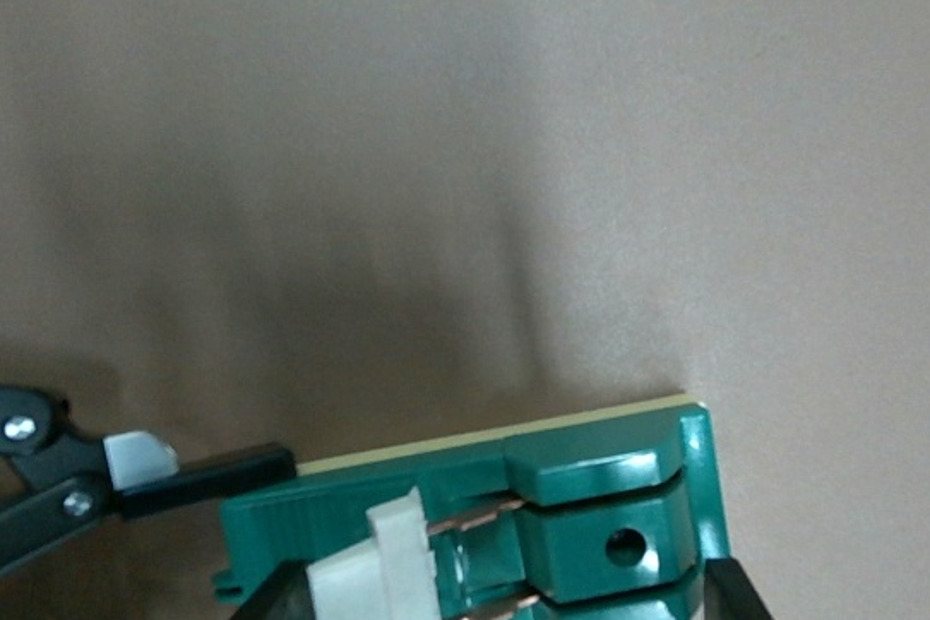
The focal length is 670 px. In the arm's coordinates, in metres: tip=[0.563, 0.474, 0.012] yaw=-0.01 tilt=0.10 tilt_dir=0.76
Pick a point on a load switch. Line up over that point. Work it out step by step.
Load switch: pixel (514, 528)
Spot straight below the gripper: (508, 582)
Gap right in the image ≈ 0.001 m
Gap up in the image ≈ 0.017 m
Image right, in the arm's axes = (cos(yaw), sin(yaw)) = (cos(-0.01), sin(-0.01)) = (1.000, -0.010)
Image up, in the arm's axes = (-sin(yaw), cos(yaw)) = (0.010, 1.000)
Move = gap right * image right + gap up * image up = 0.001 * (1.000, -0.010) + 0.017 * (0.010, 1.000) = (0.001, 0.017) m
New position = tip + move = (0.563, 0.474) + (0.001, 0.017) = (0.564, 0.491) m
Distance to move = sqrt(0.001^2 + 0.017^2) = 0.017 m
Lined up to begin with (within 0.02 m)? 0.017 < 0.02, so yes
